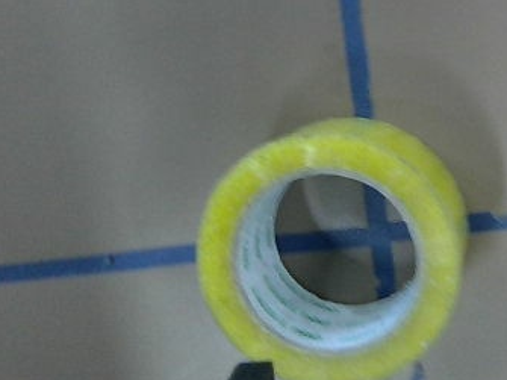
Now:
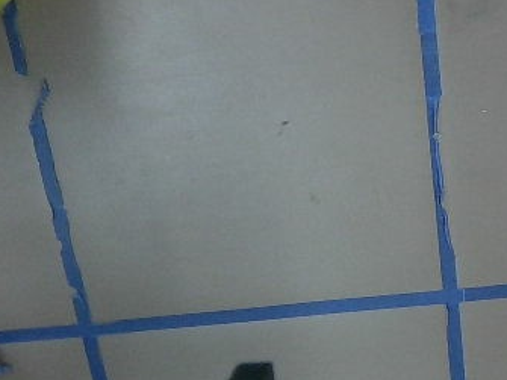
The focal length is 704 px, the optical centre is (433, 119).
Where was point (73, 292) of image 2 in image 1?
out of view
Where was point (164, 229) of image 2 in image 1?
out of view
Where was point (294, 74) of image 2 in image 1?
out of view
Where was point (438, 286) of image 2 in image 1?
out of view
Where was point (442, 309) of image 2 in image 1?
out of view
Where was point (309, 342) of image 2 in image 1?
out of view
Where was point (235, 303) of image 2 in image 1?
out of view
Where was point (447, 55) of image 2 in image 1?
out of view
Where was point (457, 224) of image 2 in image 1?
out of view
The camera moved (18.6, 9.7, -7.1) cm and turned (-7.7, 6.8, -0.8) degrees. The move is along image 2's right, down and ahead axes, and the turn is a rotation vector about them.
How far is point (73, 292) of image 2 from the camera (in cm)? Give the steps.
Match in image 1: out of view, so can't triangulate
Depth ≈ 46.6 cm
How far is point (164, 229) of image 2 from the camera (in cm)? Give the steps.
Match in image 1: out of view, so can't triangulate
Depth ≈ 45.5 cm
